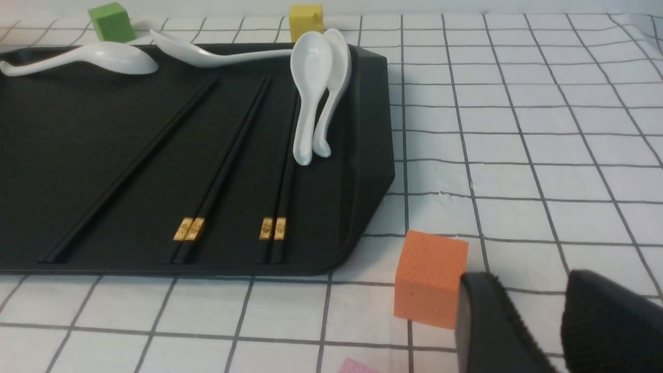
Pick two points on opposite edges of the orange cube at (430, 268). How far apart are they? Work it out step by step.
True span ≈ 5.0 cm
Endpoints: (420, 322), (437, 236)
Span in the image = √((437 - 420)² + (322 - 236)²) = 88 px
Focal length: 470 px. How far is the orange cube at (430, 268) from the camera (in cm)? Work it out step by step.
Distance from the camera = focal length × true span / span in the image = 470 × 5.0 / 88 = 26.7 cm
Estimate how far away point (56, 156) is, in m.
0.41
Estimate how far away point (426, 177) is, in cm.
36.7
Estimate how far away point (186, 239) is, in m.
0.33
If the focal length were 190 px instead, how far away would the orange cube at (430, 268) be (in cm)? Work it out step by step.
Distance from the camera = focal length × true span / span in the image = 190 × 5.0 / 88 = 10.8 cm
